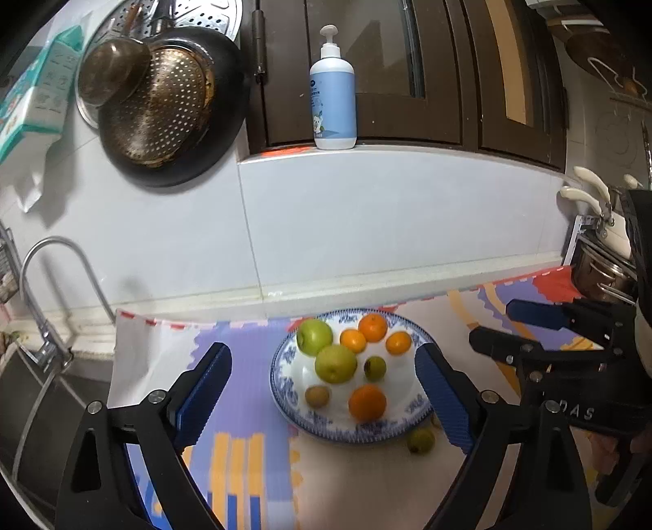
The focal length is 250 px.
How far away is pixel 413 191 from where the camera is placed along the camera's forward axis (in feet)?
1.071

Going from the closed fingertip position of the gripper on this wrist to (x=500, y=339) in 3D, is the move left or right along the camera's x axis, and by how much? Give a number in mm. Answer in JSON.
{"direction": "right", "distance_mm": 108}

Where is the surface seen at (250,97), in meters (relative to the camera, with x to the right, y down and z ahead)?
(-0.107, -0.267, 0.290)

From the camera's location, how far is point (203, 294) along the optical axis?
1.221 ft

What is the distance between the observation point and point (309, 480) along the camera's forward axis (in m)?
0.181

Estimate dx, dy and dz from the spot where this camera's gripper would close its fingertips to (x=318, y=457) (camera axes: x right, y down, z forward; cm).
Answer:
(-0.4, 14.5, 7.3)

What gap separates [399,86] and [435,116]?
0.079 m

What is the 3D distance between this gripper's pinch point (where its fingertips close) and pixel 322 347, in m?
0.179

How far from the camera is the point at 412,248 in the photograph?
14.73 inches

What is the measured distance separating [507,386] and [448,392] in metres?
0.274

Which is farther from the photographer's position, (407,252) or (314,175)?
(407,252)

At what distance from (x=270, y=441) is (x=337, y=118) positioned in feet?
1.272

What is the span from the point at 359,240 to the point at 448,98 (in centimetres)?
30.7

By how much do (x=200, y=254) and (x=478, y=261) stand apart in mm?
476

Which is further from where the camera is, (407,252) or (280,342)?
(407,252)

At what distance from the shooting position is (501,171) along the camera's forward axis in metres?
0.317

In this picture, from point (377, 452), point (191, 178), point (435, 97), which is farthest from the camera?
point (435, 97)

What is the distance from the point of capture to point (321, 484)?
0.176m

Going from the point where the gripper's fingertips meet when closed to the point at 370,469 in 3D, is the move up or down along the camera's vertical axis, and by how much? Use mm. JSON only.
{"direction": "down", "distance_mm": 151}

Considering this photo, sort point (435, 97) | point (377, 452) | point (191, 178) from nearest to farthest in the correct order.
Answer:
point (377, 452) < point (191, 178) < point (435, 97)

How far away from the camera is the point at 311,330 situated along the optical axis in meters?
0.306

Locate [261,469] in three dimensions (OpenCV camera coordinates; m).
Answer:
(-0.062, 0.192, 0.190)

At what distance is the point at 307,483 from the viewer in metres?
0.178

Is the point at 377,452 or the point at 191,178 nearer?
the point at 377,452

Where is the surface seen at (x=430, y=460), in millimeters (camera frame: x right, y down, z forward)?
(107, 183, 184)

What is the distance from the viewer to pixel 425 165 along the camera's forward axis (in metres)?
0.308

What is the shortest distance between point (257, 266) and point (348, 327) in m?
0.161
